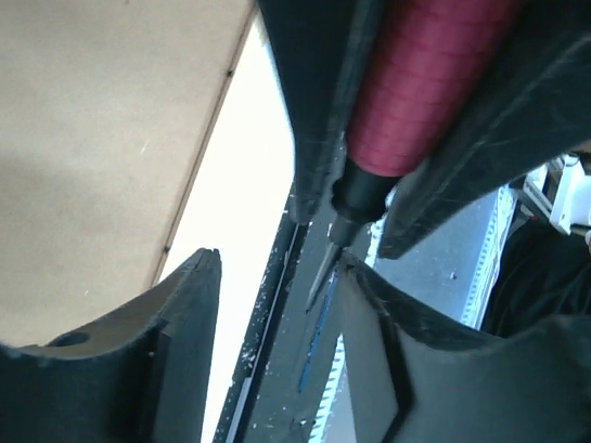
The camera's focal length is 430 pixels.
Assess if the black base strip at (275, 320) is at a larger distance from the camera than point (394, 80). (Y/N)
Y
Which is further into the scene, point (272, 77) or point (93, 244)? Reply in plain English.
For point (272, 77) versus point (93, 244), the deeper object is point (272, 77).
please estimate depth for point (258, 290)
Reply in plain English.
In camera coordinates, point (258, 290) has a depth of 36.5cm.
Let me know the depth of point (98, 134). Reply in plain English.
The distance from the camera to point (98, 134) is 23.2cm.
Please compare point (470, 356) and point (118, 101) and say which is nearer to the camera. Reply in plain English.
In the comparison between point (470, 356) and point (118, 101), the closer to the camera is point (470, 356).
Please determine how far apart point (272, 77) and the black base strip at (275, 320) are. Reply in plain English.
The actual distance between point (272, 77) and the black base strip at (275, 320) is close to 21.1cm.
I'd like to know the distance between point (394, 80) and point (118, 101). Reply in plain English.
distance from point (394, 80) to point (118, 101) is roughly 20.3cm
